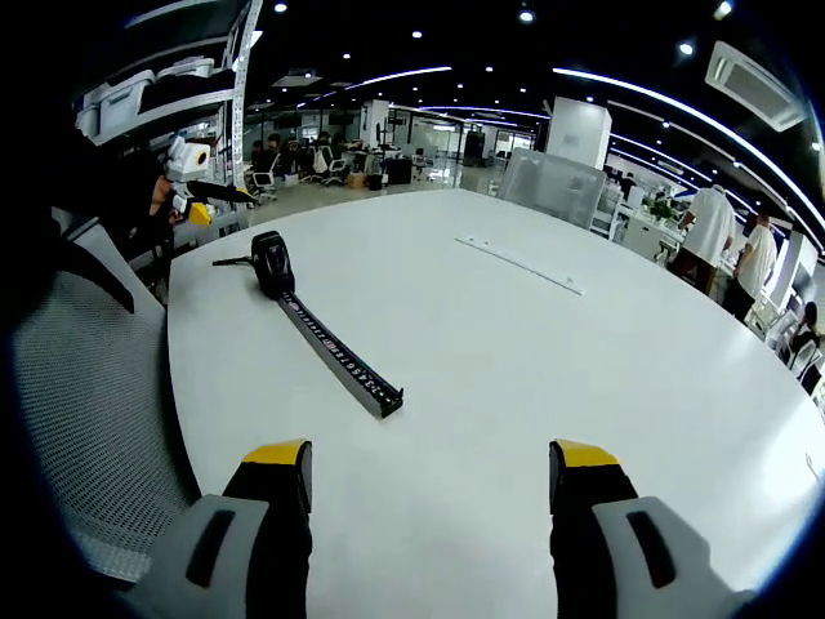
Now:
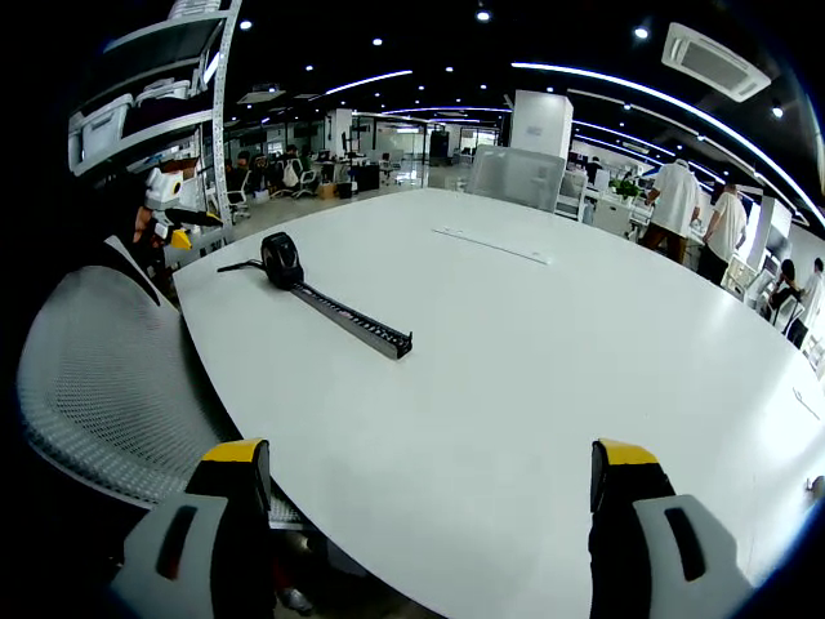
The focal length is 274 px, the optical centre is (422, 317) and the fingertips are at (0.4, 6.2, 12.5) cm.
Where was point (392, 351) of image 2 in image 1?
[376, 408]
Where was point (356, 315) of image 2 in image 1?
[342, 348]
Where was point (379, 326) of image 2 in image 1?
[366, 370]
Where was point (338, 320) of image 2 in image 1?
[320, 351]
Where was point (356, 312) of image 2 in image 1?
[342, 344]
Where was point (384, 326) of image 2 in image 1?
[372, 372]
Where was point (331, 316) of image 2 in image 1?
[314, 344]
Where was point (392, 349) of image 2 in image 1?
[377, 406]
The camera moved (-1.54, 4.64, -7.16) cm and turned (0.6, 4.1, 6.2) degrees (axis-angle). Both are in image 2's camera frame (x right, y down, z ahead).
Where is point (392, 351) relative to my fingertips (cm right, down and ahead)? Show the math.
In image 1: (376, 408)
Lens distortion: small
Without the rotation = (376, 408) rotated by (-0.6, -4.1, -6.2) degrees = (366, 418)
Shift in y = 418 - 351 = 67 px
Pixels from centre = 418 - 317 = 101 px
Depth = (focal length * move down - pixels from centre * move ahead) / shift = (274 * 4.64 - 101 * (-7.16)) / 67 = (1271.36 - (-723.16)) / 67 = 1994.52 / 67 = 29.8 cm
Right of the camera = (x - centre x) * depth / focal length = (392 - 422) * 29.8 / 274 = -3.3 cm
Down from the camera = (y - centre y) * depth / focal length = (351 - 317) * 29.8 / 274 = 3.7 cm
Offset = (right, down, depth) - fingertips = (-3.3, 3.7, 29.8) - (0.4, 6.2, 12.5) = (-3.7, -2.5, 17.3) cm
Between the fingers? no
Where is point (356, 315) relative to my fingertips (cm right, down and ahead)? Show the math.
In image 1: (342, 348)
Lens distortion: small
Without the rotation = (342, 348) rotated by (-0.6, -4.1, -6.2) degrees = (324, 361)
Shift in y = 361 - 315 = 46 px
Pixels from centre = 361 - 317 = 44 px
Depth = (focal length * move down - pixels from centre * move ahead) / shift = (274 * 4.64 - 44 * (-7.16)) / 46 = (1271.36 - (-315.04)) / 46 = 1586.4 / 46 = 34.5 cm
Right of the camera ≈ -8.5 cm
Down from the camera ≈ -0.3 cm
Offset = (right, down, depth) - fingertips = (-8.5, -0.3, 34.5) - (0.4, 6.2, 12.5) = (-8.9, -6.5, 22.0) cm
Between the fingers? no
